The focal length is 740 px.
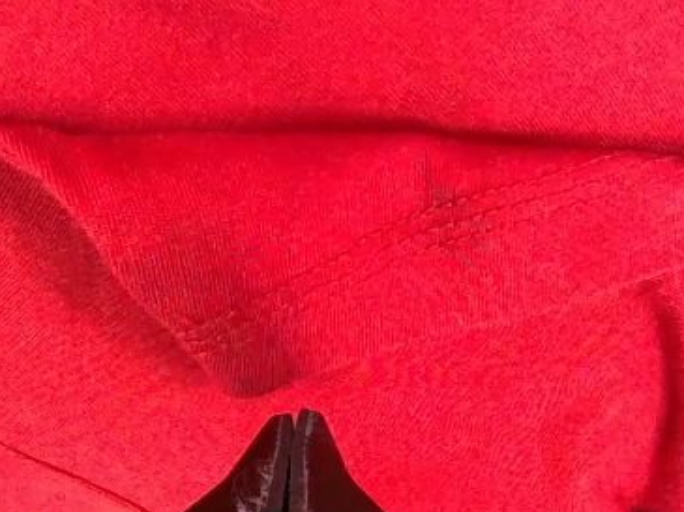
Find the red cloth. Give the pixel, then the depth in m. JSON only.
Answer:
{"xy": [340, 252], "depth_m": 0.129}

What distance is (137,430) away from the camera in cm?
14.4

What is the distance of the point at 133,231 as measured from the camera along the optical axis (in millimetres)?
115

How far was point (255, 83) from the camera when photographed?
127mm

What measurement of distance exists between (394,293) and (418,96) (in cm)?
3.5

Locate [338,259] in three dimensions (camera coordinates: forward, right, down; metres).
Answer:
(0.129, -0.001, 0.001)

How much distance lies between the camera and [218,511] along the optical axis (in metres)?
0.091

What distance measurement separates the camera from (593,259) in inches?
5.75

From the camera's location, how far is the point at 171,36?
119 mm

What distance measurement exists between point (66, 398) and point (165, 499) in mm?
35

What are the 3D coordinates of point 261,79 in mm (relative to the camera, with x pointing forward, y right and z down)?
(127, -14, -29)

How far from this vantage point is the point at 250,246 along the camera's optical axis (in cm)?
12.2

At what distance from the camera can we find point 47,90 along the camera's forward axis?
0.118 metres

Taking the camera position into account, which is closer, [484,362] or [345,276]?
[345,276]

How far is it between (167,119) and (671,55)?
0.300ft

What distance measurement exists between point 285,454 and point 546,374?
7.8 cm

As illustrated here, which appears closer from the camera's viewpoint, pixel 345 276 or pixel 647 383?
pixel 345 276

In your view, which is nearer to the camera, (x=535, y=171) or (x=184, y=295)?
(x=184, y=295)
